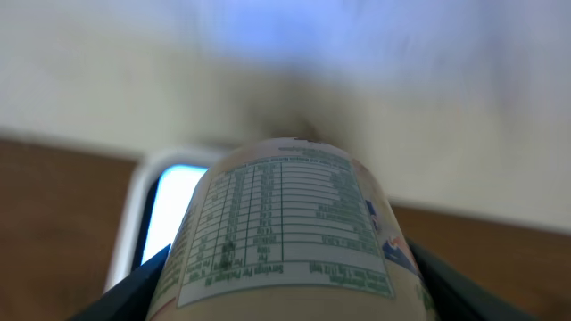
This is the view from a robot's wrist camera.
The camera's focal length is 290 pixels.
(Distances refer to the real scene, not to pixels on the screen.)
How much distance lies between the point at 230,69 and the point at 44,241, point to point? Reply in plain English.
Just about 15.7cm.
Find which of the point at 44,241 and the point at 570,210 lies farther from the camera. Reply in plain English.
The point at 570,210 sits farther back.
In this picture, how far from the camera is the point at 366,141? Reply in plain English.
Looks like 20.0cm.
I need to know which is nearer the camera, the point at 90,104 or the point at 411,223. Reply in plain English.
The point at 90,104 is nearer.
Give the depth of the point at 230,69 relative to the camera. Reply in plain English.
16.5cm from the camera.
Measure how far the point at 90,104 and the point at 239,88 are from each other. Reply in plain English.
That's roughly 9.9cm.
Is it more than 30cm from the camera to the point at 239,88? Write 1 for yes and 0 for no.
0
